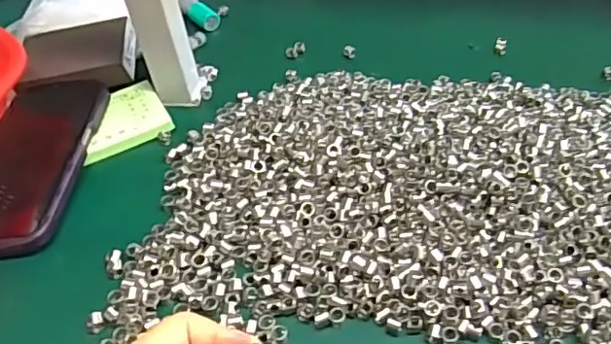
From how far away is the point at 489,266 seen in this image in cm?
36.1

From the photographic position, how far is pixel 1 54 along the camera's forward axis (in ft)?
1.621

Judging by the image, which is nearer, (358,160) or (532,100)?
(358,160)

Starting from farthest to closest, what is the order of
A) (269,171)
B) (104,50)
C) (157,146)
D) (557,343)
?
(104,50) → (157,146) → (269,171) → (557,343)

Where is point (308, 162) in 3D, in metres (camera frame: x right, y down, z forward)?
(0.004, -0.007, 0.441)

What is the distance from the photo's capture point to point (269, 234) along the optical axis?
0.401 metres

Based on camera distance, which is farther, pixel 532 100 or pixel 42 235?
pixel 532 100

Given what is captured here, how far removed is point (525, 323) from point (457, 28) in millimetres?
376

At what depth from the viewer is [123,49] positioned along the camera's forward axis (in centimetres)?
54.3

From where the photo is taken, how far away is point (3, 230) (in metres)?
0.459

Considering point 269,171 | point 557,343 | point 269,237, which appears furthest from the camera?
point 269,171

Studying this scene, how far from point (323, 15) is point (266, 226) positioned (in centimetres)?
32.8

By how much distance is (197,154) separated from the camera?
47.6cm

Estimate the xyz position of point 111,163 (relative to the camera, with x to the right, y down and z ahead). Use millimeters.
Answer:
(-152, -7, 485)

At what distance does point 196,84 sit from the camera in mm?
545

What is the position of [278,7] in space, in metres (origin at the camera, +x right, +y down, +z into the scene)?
(-0.029, -0.191, 0.656)

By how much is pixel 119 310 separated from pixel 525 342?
254mm

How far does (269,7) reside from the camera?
656 millimetres

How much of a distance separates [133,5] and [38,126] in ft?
0.472

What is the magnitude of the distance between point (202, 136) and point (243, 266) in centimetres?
14.0

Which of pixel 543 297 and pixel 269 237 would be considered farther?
pixel 269 237

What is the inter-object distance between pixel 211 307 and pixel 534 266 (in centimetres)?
21.1

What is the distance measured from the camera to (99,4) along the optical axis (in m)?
0.586
